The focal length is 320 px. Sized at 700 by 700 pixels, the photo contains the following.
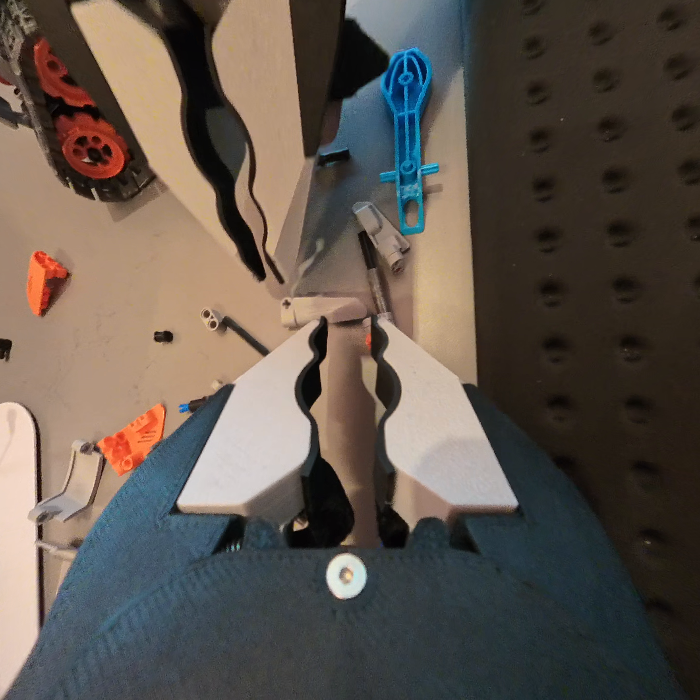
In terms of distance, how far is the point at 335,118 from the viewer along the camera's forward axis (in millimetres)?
135

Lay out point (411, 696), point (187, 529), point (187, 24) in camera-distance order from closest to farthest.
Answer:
point (411, 696) → point (187, 529) → point (187, 24)

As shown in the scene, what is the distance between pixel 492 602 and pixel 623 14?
0.689 ft

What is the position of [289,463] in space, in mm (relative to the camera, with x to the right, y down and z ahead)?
(-13, 25, 71)

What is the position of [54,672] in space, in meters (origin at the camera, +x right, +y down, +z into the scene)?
(-0.040, 0.043, 0.042)

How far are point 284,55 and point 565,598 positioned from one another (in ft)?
0.47

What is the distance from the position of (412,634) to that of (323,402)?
0.12m

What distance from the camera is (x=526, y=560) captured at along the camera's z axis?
0.05 m

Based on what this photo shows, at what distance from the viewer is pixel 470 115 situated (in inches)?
5.88

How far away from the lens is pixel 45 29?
9.6 cm

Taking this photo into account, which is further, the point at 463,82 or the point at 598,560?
the point at 463,82

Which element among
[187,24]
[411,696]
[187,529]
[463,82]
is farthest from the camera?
[463,82]

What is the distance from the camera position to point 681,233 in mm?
115

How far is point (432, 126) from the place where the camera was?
0.553 feet

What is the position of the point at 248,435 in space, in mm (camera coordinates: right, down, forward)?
(-25, 21, 77)

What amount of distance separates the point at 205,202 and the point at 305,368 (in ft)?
0.27

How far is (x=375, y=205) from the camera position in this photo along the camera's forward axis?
17.2 cm

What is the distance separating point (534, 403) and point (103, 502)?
0.24 m

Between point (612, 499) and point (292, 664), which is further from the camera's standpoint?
point (612, 499)

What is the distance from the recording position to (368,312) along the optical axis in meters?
0.17

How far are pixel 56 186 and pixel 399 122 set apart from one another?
26.2cm

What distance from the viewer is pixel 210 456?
0.237ft
